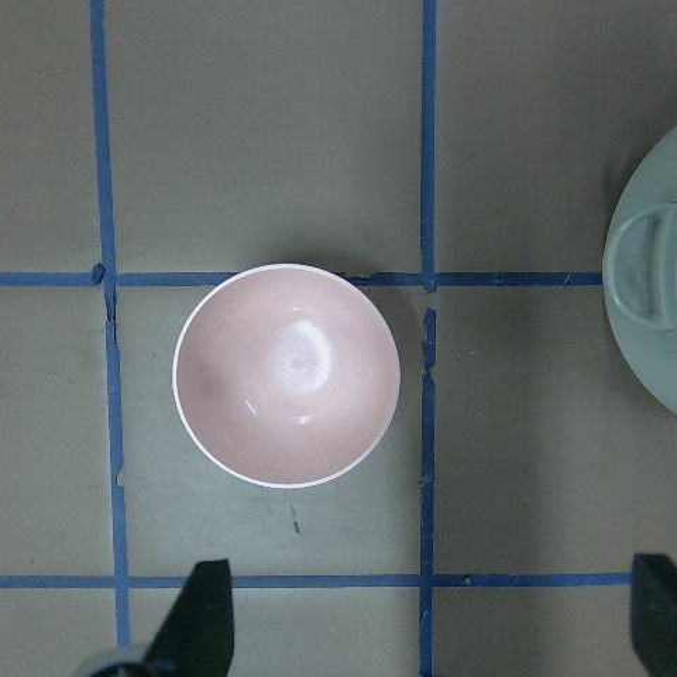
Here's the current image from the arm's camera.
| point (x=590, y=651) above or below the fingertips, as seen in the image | below |
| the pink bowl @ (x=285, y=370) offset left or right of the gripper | 80 mm to the left |
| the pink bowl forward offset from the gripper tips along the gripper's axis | 329 mm |
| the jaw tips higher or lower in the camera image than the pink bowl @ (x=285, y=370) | lower |
